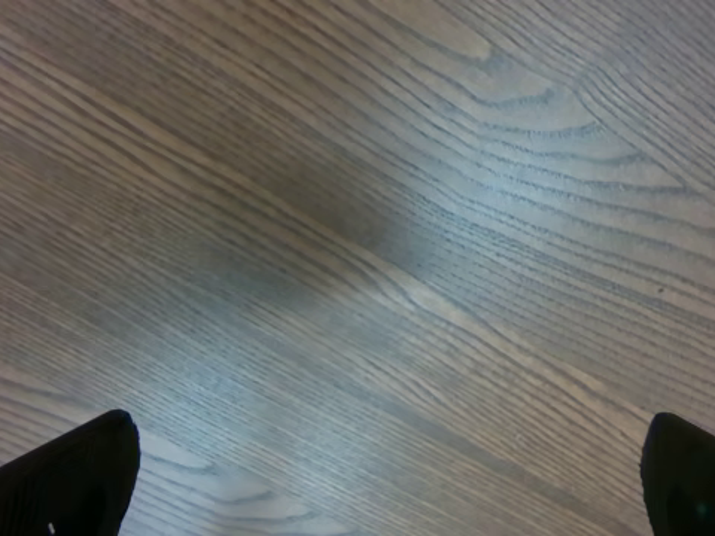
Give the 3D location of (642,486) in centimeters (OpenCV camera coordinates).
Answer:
(5.3, 4.0, 8.6)

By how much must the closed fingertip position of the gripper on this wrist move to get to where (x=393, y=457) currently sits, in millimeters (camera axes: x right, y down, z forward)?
(18, 82, 200)

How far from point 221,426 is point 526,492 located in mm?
195

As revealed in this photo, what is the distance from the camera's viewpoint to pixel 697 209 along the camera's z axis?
25.9cm

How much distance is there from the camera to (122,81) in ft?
0.80

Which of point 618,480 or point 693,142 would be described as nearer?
point 693,142

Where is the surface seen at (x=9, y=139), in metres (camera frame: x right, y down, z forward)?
(-0.173, -0.064, 0.249)

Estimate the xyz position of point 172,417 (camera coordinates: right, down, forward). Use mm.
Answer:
(-108, 87, 287)

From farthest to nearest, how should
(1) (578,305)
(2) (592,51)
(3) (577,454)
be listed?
1. (3) (577,454)
2. (1) (578,305)
3. (2) (592,51)

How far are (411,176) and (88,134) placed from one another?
165mm

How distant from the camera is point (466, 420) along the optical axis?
28.9 cm

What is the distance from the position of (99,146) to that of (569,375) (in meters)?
0.29

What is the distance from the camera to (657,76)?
242 millimetres

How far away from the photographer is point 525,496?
0.30 meters

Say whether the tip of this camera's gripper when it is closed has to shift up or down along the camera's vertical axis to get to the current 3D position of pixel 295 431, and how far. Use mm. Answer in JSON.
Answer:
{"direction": "down", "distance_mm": 63}

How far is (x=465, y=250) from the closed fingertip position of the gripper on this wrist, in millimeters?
183

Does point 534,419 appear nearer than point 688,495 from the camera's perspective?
No

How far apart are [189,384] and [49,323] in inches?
3.22

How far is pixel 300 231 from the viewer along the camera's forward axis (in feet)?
0.86

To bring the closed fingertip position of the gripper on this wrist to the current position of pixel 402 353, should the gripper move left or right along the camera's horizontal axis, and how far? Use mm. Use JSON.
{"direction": "right", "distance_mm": 22}

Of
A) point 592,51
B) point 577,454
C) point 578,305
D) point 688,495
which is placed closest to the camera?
point 688,495

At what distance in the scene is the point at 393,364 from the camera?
28.0 centimetres

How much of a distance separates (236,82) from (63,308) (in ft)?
0.51

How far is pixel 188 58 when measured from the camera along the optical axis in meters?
0.24

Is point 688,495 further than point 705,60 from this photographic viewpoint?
No

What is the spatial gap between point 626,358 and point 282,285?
0.680 feet

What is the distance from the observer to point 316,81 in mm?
243
